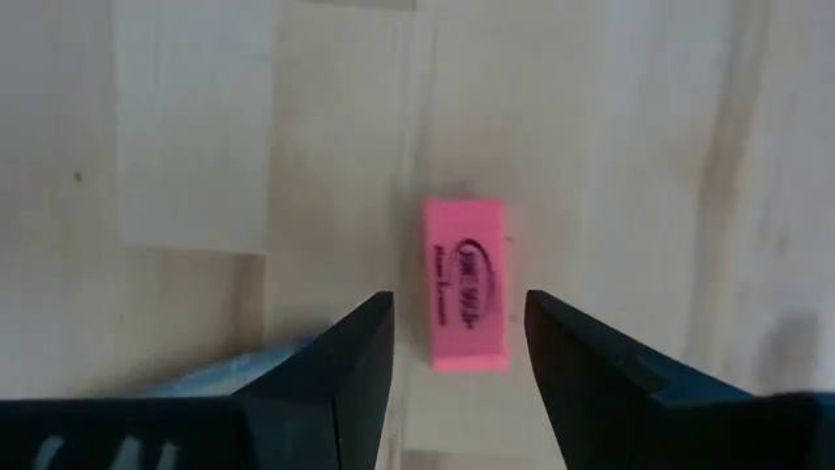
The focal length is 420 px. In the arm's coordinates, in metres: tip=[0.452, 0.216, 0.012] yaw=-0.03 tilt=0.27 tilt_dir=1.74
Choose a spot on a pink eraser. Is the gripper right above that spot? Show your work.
Pink eraser: at (466, 282)
Where the gripper would land: (464, 298)
Offset right in the image ≈ 0.000 m
Offset up in the image ≈ 0.005 m
Image right, in the arm's axes = (cos(yaw), sin(yaw)) = (cos(-0.03), sin(-0.03)) = (1.000, -0.030)
Image up, in the arm's axes = (-sin(yaw), cos(yaw)) = (0.030, 1.000)
Move = offset right * image right + offset up * image up = 0.000 * (1.000, -0.030) + 0.005 * (0.030, 1.000) = (0.000, 0.005) m
Target = tip + move = (0.452, 0.216) + (0.000, 0.005) = (0.452, 0.221) m
Distance to move = sqrt(0.000^2 + 0.005^2) = 0.005 m
Lined up (within 0.02 m)? 0.005 < 0.02, so yes
